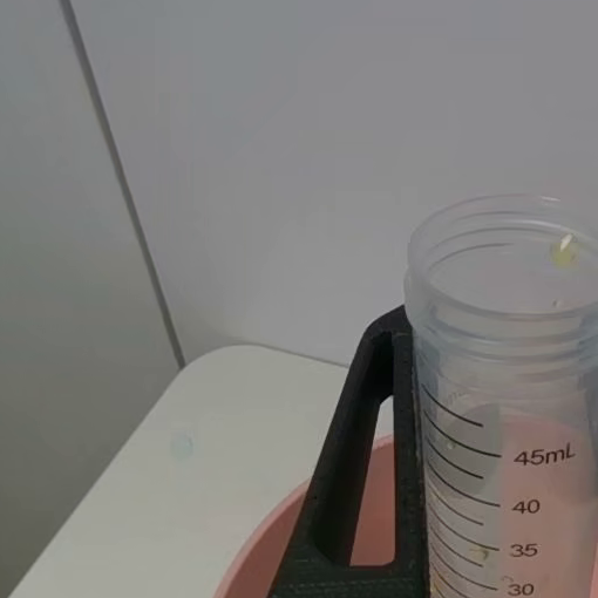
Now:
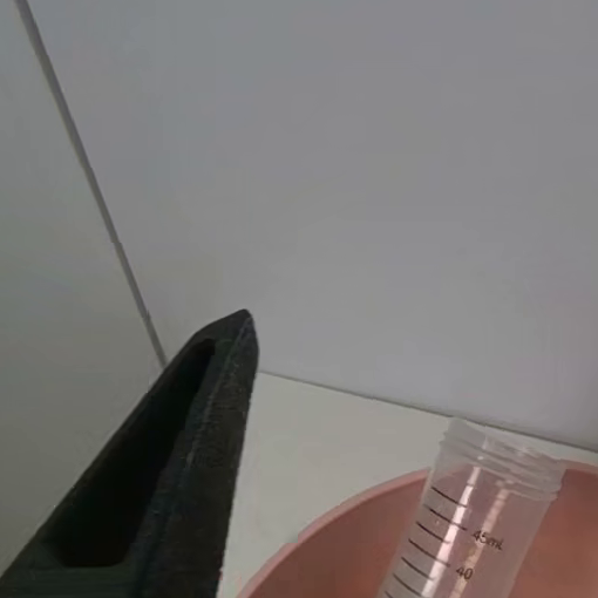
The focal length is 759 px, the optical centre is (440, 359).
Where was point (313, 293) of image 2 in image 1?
[320, 279]
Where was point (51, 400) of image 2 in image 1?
[61, 375]
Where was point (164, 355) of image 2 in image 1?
[175, 335]
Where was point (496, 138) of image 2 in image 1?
[494, 143]
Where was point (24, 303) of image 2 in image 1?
[43, 281]
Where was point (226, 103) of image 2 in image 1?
[250, 102]
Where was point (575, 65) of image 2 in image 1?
[566, 80]
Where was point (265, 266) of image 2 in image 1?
[277, 253]
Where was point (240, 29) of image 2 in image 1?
[267, 37]
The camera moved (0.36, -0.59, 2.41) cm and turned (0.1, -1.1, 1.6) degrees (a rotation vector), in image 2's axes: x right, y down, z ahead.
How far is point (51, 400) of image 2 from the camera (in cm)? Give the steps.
Same point in image 1: (61, 375)
Lens distortion: small
With the camera's turn undone = (61, 375) rotated by (-0.1, 1.1, -1.6) degrees = (80, 386)
Parallax in x = 80 - 51 = 29 px
Pixels from centre = 80 - 440 = -360 px
Depth = (focal length × move right - pixels from centre × move ahead) / parallax = (759 × 0.36 - (-360) × 2.41) / 29 = (273.24 - (-867.6)) / 29 = 1140.84 / 29 = 39.3 cm
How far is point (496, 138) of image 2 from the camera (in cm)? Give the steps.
Same point in image 1: (494, 143)
Lens distortion: small
With the camera's turn undone = (494, 143) rotated by (-0.1, 1.1, -1.6) degrees = (503, 142)
Parallax in x = 503 - 496 = 7 px, too small to triangulate
Estimated depth ≈ 21.1 cm
